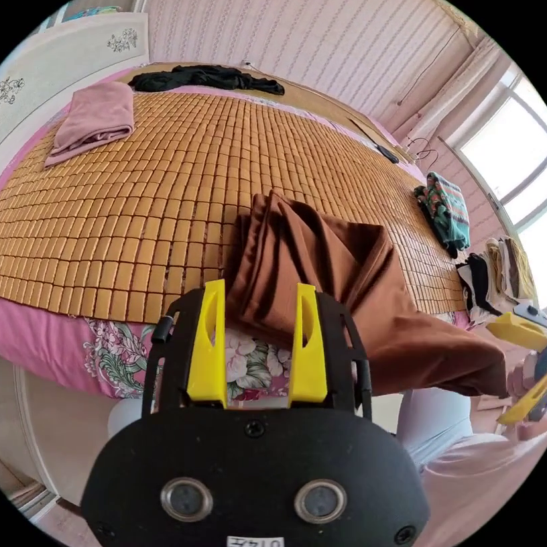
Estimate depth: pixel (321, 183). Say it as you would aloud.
Forty-three centimetres.

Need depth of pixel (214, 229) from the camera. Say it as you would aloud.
Twenty-seven centimetres.

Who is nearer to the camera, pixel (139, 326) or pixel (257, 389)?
Pixel (139, 326).

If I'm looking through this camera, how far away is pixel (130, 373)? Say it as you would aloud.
Seventeen centimetres.

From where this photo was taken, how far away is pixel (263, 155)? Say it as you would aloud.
Forty centimetres.

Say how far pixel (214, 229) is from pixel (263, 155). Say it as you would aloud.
Twenty-six centimetres.

